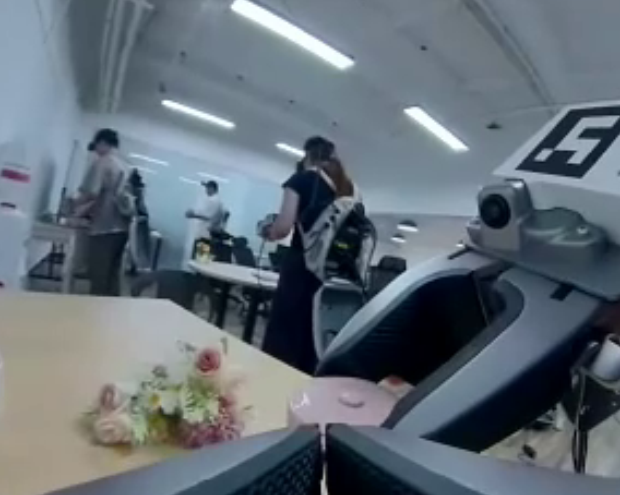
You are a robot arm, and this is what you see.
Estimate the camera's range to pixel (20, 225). Approximately 1885 mm.
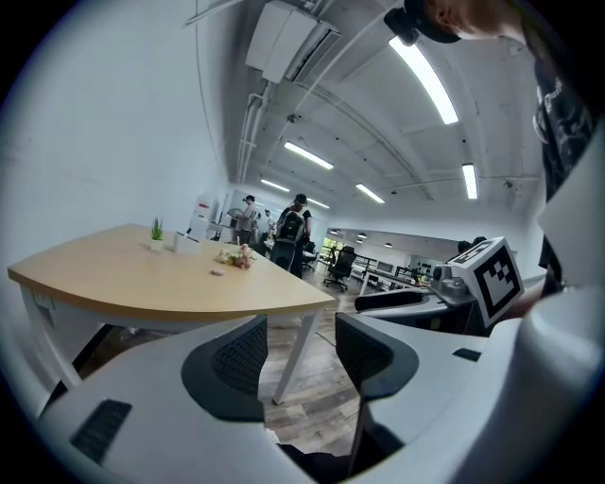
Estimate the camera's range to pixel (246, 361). Approximately 66 mm.
